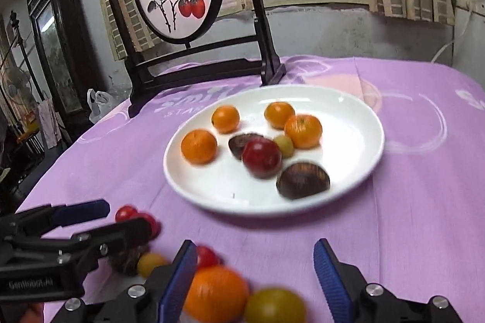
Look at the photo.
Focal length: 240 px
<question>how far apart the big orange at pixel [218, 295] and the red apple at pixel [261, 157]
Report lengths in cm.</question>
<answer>about 13.5 centimeters</answer>
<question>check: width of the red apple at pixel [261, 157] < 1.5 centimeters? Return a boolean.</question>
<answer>false</answer>
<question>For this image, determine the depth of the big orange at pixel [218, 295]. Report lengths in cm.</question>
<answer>about 13.3 centimeters</answer>
